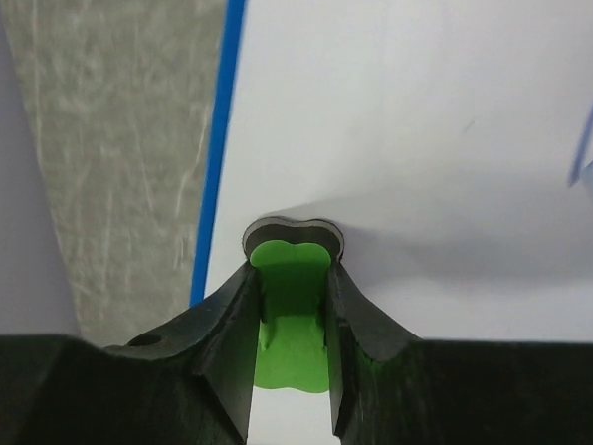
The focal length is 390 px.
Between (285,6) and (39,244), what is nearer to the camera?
(285,6)

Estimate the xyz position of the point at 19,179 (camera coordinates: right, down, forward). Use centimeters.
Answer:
(-32.3, -5.0, 46.1)

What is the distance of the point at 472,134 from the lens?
11.6cm

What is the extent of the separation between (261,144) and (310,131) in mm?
16

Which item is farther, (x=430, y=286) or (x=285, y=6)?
(x=430, y=286)

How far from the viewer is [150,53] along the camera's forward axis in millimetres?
310

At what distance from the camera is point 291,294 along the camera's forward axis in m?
0.139

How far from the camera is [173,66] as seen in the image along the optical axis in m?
0.302

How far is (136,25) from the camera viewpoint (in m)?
0.310

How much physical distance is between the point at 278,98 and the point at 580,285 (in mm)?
130

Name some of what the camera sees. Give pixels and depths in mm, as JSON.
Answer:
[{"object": "eraser", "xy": [292, 314], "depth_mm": 143}, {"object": "faint blue scribble", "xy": [590, 122], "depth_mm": 112}]

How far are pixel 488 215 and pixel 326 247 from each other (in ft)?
0.181

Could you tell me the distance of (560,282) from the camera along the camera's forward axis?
0.142m

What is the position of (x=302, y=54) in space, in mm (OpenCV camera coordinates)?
(2, -48, 111)

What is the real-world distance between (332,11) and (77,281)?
500 mm

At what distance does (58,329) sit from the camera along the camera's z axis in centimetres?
52.7

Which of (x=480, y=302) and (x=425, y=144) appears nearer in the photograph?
(x=425, y=144)

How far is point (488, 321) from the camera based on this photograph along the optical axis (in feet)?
0.507
